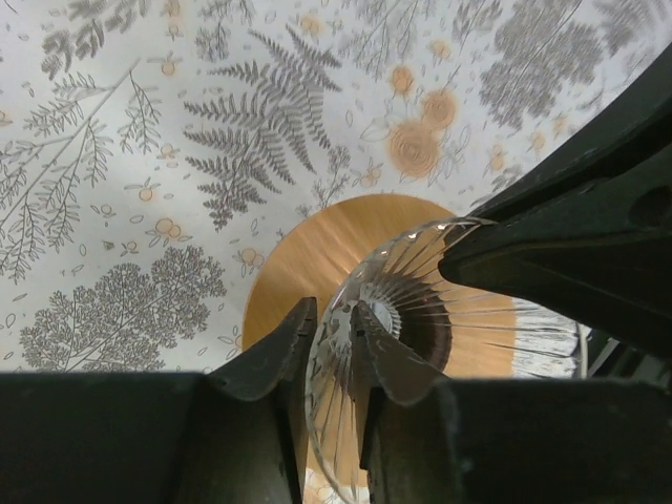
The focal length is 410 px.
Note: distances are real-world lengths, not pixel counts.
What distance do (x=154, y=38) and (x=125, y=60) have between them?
0.03m

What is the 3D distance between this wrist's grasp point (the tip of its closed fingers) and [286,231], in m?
0.16

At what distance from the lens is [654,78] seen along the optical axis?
0.272 ft

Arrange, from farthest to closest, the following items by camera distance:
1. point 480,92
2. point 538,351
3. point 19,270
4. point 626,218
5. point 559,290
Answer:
point 480,92 → point 19,270 → point 538,351 → point 559,290 → point 626,218

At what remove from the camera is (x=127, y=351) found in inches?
10.70

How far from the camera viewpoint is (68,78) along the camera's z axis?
26.3 centimetres

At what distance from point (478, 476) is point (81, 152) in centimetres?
30.7

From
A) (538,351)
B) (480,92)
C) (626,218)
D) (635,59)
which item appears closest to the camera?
(626,218)

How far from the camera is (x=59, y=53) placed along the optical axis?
0.26 meters

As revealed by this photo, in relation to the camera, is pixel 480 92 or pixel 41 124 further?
pixel 480 92

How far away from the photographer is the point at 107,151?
269 millimetres

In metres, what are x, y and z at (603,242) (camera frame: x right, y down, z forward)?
(0.052, -0.003, 0.080)

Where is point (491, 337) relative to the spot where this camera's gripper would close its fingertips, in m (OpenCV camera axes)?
(0.071, 0.017, 0.033)

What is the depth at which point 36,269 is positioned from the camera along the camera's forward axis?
258 mm

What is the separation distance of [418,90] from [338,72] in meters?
0.07

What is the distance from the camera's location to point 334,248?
0.17 meters

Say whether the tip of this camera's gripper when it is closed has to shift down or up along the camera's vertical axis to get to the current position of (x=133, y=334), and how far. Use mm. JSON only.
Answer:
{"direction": "down", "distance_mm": 33}

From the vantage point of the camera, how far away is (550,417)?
31 mm

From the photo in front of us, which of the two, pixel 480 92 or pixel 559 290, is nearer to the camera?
pixel 559 290

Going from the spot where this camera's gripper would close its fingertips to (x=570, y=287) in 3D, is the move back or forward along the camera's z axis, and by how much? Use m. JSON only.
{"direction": "back", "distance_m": 0.042}

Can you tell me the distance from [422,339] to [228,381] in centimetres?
13.5

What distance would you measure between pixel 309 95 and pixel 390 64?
7.2 cm

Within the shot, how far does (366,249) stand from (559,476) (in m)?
0.15

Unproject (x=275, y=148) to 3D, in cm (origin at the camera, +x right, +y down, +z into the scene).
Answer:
(-4.5, -7.8, 29.8)

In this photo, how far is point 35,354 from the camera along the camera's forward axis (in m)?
0.26

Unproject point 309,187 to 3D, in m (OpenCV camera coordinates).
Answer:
(-0.021, -0.051, 0.305)

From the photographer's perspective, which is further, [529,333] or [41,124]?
[41,124]
